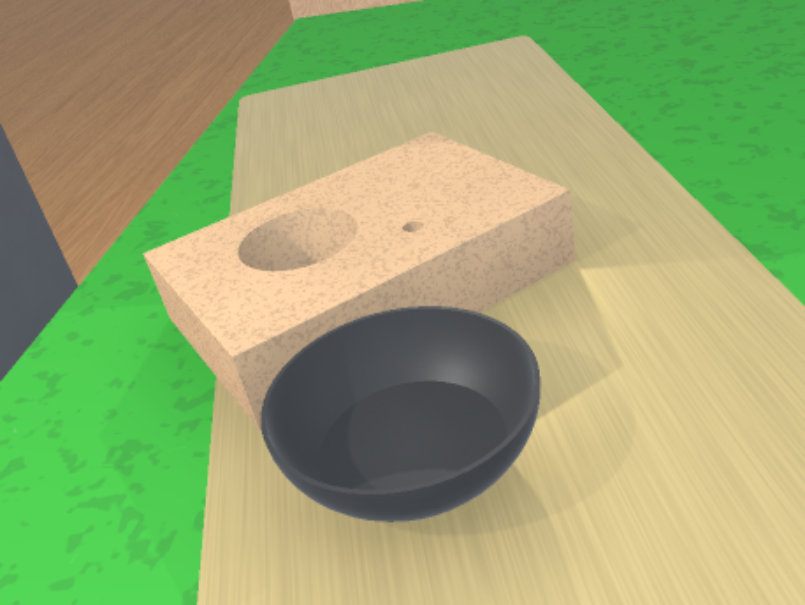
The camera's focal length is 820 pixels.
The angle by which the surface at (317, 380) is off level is 66 deg.
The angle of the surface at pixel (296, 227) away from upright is 0 deg.
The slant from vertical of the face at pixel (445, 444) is 90 deg.
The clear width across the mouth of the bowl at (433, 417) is 3 inches.
